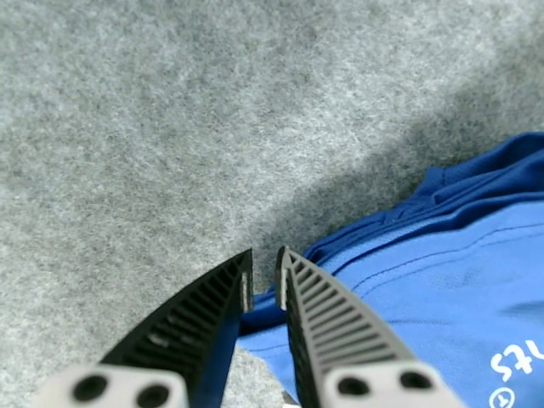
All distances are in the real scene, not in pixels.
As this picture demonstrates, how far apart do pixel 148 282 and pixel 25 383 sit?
91 mm

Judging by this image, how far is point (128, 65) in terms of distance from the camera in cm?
14.8

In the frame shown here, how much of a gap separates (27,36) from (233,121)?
0.272 feet

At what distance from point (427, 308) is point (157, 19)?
6.23 inches

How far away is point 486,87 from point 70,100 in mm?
164

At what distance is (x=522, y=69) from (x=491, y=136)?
0.03 metres

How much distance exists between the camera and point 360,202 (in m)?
0.17

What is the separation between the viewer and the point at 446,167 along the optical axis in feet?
0.53

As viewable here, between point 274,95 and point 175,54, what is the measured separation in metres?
0.04

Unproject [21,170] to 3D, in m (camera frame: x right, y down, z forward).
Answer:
(-0.104, -0.014, 0.160)

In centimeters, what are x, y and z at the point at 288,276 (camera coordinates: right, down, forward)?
(0.5, 2.1, 11.1)

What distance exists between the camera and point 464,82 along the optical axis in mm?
151

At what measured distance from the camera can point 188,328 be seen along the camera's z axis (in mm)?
91

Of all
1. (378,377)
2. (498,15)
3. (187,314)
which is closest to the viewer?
(378,377)

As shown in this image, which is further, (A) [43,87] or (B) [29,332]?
(B) [29,332]

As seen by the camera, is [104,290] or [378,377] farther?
[104,290]

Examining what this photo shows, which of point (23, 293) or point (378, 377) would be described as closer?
point (378, 377)

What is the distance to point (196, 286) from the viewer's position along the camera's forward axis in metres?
0.11

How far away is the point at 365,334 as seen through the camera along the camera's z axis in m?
0.09

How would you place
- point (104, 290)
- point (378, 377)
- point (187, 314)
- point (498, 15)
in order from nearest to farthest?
1. point (378, 377)
2. point (187, 314)
3. point (498, 15)
4. point (104, 290)

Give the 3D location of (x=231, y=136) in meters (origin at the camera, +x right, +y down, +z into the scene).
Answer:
(-0.016, -0.028, 0.157)

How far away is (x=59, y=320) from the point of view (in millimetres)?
184

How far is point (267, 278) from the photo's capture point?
0.580ft
